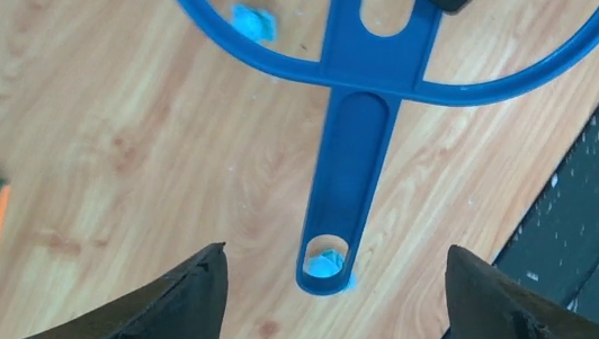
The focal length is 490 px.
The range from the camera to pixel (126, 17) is 357 millimeters.
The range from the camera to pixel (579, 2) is 319 millimeters.
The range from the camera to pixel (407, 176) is 345 millimeters.
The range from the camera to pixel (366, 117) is 126 millimeters.
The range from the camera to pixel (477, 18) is 328 millimeters.
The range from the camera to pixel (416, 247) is 349 millimeters.
